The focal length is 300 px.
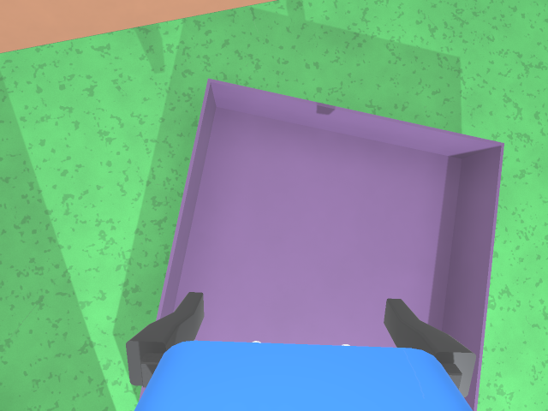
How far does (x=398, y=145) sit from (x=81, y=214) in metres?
0.288

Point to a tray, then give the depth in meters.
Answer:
(331, 224), 0.274 meters

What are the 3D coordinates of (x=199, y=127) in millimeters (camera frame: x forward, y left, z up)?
(225, 55, 58)

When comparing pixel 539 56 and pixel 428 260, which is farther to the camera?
pixel 539 56

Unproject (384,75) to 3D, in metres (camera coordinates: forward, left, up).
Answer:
(0.295, -0.107, 0.126)

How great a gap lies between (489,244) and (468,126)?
0.125 metres

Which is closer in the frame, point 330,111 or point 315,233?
point 330,111

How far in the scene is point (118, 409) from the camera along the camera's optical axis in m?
0.247

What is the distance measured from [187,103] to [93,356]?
0.228m

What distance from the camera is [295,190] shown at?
27.3 centimetres

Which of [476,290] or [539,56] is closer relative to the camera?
[476,290]

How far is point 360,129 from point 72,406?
32.9cm

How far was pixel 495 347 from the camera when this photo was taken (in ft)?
0.921

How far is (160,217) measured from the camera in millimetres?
263

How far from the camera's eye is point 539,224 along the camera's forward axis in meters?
0.296

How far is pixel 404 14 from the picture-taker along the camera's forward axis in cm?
30.3

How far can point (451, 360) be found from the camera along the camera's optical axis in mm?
122

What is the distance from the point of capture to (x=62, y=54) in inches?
10.54
